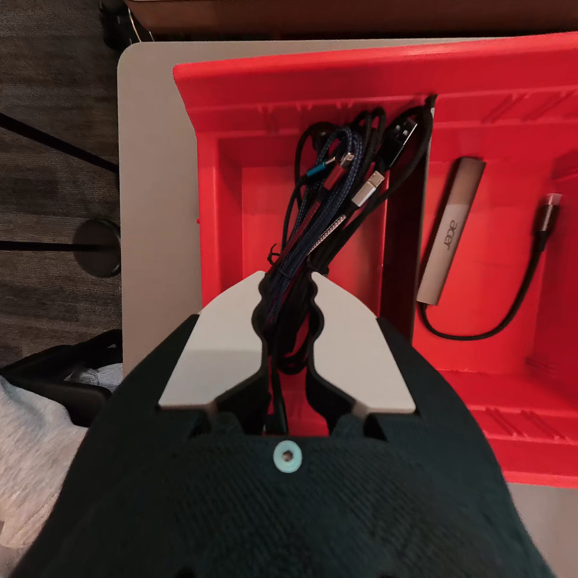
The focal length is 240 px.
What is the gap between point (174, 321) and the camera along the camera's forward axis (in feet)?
0.829

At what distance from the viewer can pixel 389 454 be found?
5.1 cm

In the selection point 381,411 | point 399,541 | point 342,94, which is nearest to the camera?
point 399,541

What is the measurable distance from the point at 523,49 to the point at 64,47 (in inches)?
60.52

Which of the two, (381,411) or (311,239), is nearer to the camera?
(381,411)

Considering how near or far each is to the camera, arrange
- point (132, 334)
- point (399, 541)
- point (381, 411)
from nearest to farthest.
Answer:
point (399, 541) → point (381, 411) → point (132, 334)

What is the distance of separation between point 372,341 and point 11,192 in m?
1.637

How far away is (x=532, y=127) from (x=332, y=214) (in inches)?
5.72

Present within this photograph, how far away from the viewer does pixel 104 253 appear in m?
1.015

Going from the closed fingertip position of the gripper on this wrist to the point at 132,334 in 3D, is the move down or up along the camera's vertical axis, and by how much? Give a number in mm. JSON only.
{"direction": "down", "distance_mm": 56}

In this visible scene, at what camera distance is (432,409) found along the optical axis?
0.211ft

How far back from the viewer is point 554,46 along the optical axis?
4.14 inches

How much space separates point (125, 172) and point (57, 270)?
3.992 feet

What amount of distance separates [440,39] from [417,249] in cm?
18.7

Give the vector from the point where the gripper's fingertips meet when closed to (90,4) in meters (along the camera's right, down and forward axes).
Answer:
(-0.749, -1.067, 0.769)

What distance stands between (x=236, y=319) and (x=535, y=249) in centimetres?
25.4

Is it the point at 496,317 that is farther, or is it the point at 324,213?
the point at 496,317

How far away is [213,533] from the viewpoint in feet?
0.133

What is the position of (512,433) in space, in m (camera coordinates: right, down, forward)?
(0.141, 0.092, 0.153)

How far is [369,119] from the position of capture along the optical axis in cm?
13.7

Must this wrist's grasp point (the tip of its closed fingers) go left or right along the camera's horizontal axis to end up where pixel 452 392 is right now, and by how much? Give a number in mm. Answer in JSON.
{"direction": "right", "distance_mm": 47}

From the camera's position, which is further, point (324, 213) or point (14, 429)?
point (14, 429)

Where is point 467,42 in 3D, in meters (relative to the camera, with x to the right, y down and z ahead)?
(0.080, -0.111, 0.109)

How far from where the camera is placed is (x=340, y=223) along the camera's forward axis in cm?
15.3

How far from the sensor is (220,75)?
0.125m

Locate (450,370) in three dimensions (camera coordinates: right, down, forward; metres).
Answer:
(0.149, 0.075, 0.224)

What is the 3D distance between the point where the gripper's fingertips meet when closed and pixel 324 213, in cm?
4.4
